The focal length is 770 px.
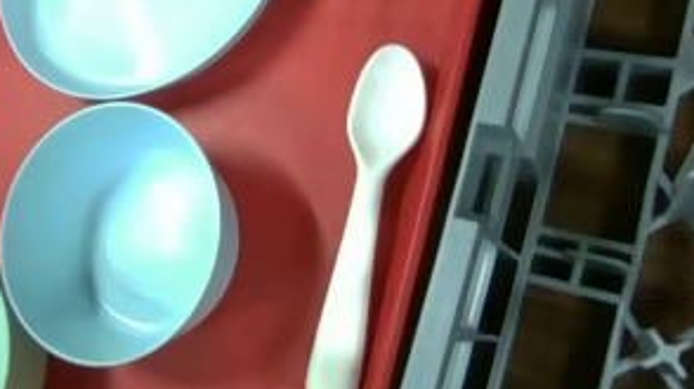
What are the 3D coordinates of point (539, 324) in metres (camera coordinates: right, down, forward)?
(0.071, 0.049, 0.319)

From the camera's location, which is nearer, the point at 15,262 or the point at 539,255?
the point at 539,255

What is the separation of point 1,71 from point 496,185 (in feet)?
1.03

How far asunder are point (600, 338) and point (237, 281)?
15.0 cm

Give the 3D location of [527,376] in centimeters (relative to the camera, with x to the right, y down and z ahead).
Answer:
(6.6, 6.9, 31.7)

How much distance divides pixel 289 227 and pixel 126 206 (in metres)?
0.09

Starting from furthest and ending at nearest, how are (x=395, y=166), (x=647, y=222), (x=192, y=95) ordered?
(x=192, y=95) > (x=395, y=166) > (x=647, y=222)

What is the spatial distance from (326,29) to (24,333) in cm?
20.7

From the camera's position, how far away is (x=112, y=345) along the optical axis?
349 mm

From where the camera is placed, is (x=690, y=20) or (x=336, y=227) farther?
(x=336, y=227)

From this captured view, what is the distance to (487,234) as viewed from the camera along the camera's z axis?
24.3 cm

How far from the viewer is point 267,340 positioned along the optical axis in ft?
1.14

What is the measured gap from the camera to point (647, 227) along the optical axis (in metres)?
0.30

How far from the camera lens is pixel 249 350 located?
0.35m

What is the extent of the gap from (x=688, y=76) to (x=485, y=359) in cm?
12.6

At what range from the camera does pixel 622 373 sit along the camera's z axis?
0.29 meters

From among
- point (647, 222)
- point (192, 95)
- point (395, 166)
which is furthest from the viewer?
point (192, 95)

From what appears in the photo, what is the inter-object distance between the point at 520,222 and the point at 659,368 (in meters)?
0.07

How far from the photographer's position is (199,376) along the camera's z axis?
35.5 centimetres

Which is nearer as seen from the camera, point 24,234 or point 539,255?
point 539,255

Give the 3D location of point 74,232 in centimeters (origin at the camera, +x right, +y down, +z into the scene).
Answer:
(-13.8, 2.0, 37.4)

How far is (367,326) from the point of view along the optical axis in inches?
12.97

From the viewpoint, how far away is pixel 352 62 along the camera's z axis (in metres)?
0.36
